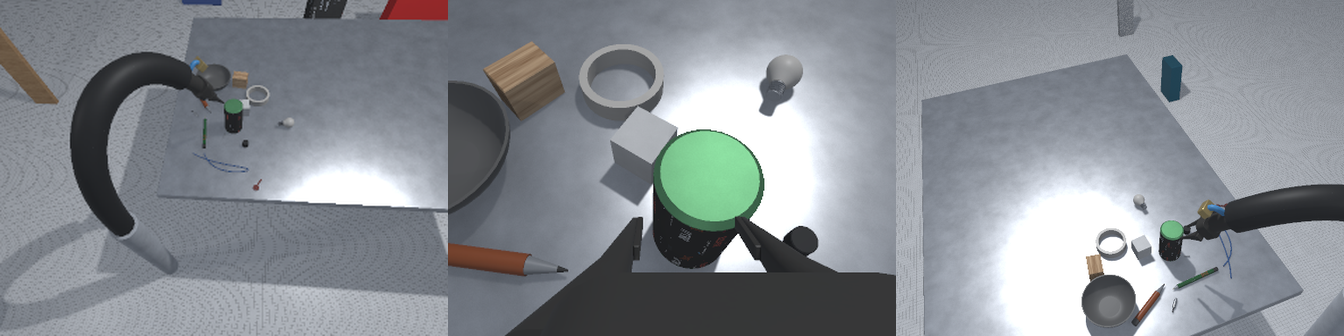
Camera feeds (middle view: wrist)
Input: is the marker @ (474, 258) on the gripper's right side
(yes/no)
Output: No
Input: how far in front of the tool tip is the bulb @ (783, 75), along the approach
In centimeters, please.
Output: 22.6 cm
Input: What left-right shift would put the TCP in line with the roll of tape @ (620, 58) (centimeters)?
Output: Left: 5.8 cm
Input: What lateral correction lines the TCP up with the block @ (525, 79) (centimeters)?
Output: Left: 14.3 cm
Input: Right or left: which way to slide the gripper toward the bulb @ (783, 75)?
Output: Right
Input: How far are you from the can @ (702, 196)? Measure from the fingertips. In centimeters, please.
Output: 4.9 cm
